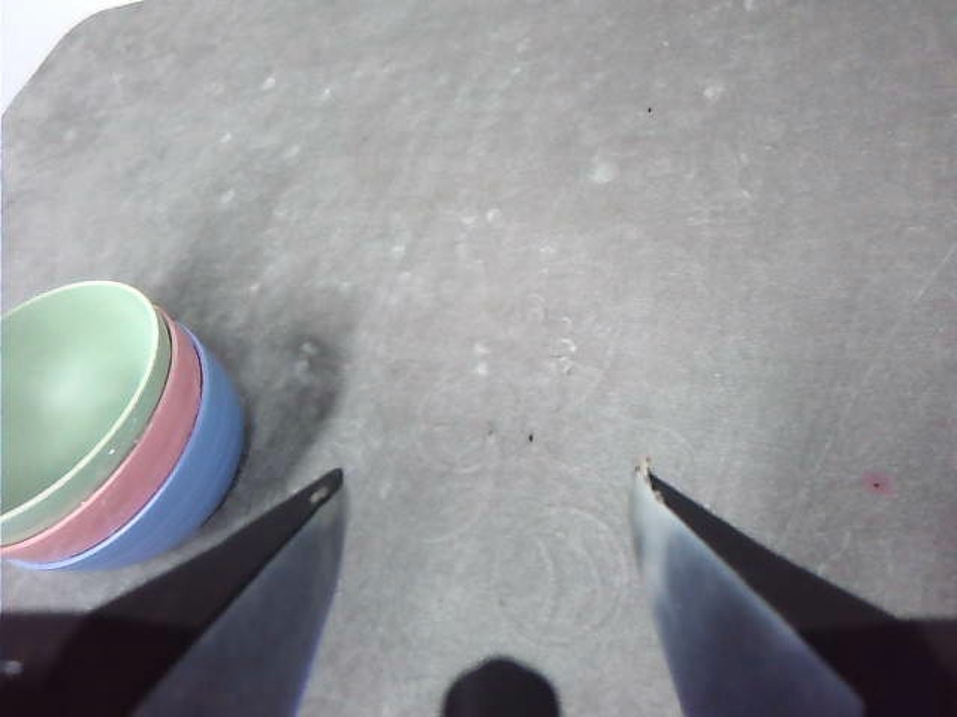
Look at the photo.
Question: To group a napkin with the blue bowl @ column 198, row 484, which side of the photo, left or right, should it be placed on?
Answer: left

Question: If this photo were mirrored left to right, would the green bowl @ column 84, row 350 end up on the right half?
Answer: yes

